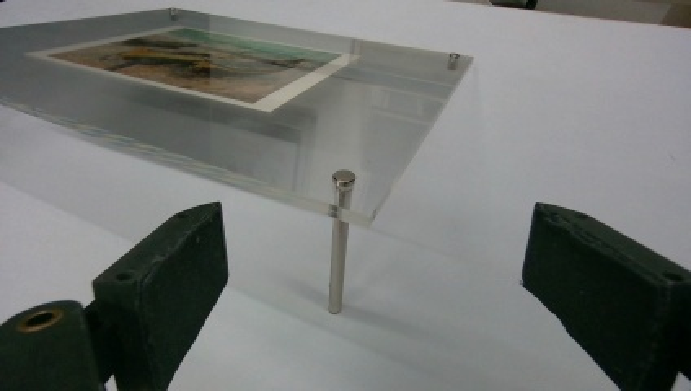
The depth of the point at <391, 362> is 6 in.
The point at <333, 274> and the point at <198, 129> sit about 3 in from each other.
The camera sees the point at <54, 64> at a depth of 8 in.
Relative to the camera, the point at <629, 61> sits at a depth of 12 in.
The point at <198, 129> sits 6 in from the camera.
